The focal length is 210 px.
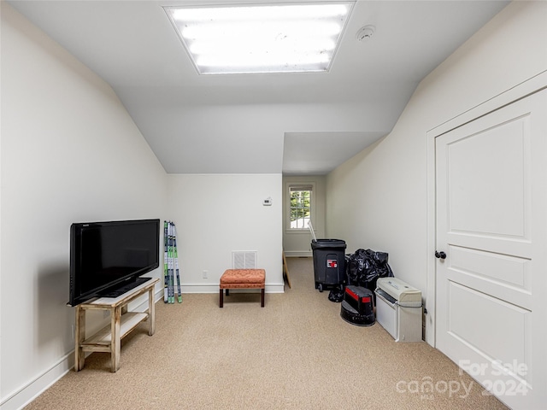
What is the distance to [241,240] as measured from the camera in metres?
3.28

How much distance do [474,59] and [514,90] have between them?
433mm

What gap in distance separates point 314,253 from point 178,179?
248cm

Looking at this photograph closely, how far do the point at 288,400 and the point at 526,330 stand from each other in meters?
1.55

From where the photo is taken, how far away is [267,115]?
2518mm

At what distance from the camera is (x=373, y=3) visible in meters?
1.29

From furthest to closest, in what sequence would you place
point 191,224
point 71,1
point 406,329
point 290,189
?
point 290,189, point 191,224, point 406,329, point 71,1

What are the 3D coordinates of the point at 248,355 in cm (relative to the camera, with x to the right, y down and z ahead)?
(-22, 134, 183)

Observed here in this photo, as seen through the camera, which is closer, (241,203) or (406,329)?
(406,329)

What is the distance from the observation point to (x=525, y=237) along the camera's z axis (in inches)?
50.3

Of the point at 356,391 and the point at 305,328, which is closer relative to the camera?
the point at 356,391

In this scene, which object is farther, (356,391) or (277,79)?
(277,79)

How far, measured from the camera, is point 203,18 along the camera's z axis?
56.3 inches

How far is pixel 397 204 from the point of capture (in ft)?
8.25

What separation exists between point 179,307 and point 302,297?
171cm

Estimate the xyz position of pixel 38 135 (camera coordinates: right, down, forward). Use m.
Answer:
(-1.67, -0.50, 1.47)

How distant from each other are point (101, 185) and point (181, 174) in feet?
4.36

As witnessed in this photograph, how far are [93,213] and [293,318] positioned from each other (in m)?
2.37

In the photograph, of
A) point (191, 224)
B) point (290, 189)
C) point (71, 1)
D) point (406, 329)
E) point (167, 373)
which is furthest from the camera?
point (290, 189)

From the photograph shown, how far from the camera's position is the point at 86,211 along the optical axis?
1.84 meters

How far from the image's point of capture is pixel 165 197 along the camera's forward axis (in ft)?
10.6

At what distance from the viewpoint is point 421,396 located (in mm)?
1428

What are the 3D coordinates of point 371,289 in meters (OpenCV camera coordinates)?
(1.27, 1.09, 2.67)
